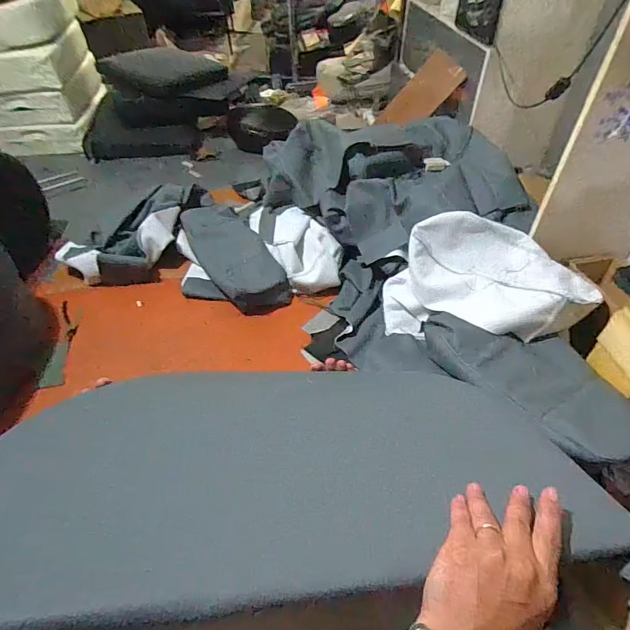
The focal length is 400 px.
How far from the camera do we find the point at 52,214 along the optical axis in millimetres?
1237

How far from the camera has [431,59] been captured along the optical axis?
131.7 cm

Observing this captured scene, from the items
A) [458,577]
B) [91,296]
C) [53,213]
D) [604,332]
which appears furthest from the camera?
[53,213]

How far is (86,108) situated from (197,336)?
4.040 feet

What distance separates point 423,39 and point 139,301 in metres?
1.606

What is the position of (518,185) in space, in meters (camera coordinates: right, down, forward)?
(0.551, -0.350, 1.074)

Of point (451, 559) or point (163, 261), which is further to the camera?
point (163, 261)

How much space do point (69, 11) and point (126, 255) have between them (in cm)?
126.5

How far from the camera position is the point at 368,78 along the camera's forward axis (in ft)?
6.246

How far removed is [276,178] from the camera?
1.164 meters

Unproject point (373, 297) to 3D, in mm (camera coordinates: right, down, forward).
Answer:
(156, -47, 1069)

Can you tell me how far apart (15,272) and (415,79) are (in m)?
1.353

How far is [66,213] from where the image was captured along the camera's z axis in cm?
123.6

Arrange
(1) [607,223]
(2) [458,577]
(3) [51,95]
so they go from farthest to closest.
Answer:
1. (3) [51,95]
2. (1) [607,223]
3. (2) [458,577]

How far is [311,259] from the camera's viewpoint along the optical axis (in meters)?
1.125

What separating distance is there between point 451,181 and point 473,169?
7.6cm

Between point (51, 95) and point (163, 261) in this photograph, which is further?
point (51, 95)

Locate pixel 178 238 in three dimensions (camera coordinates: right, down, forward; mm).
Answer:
(-409, -230, 1188)

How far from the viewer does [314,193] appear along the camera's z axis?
1.127m

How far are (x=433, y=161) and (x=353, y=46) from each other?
1159mm

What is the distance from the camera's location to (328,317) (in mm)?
1070

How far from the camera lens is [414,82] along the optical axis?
54.41 inches

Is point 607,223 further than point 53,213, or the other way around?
point 53,213
